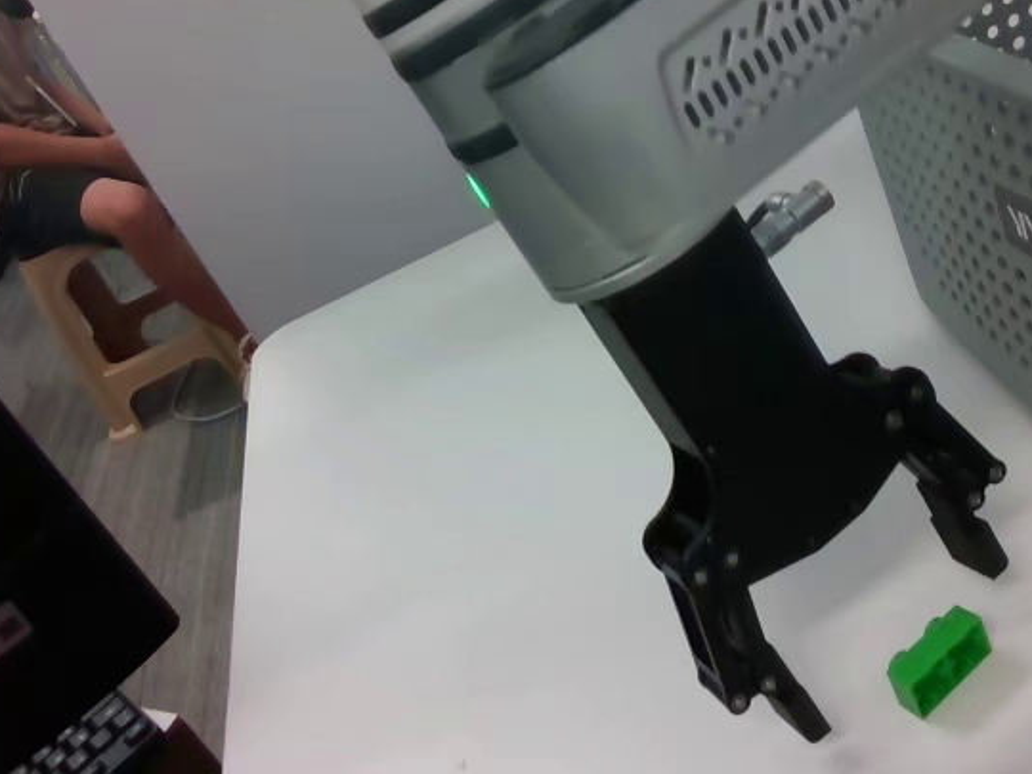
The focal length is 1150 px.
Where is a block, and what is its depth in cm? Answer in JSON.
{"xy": [937, 662], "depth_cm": 34.1}
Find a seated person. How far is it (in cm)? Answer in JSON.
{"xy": [39, 144], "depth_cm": 215.3}
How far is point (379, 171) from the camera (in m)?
0.814
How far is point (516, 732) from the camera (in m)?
0.398
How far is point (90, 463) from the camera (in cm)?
232.8
